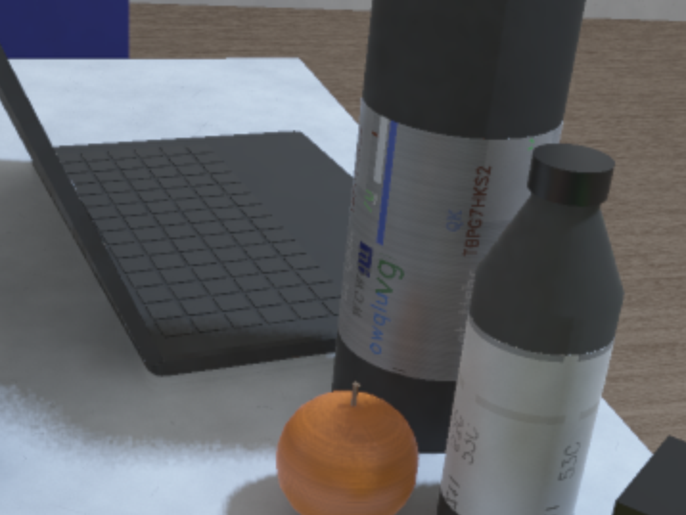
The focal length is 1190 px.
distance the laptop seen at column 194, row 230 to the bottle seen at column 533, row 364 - 32.8 cm
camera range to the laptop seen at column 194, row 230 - 72.8 cm
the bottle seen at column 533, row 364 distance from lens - 44.8 cm
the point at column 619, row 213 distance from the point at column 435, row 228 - 205.9 cm
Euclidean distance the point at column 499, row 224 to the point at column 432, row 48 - 8.1 cm
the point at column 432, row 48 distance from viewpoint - 47.9 cm
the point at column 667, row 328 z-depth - 204.2 cm
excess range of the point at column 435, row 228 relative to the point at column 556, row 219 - 6.8 cm
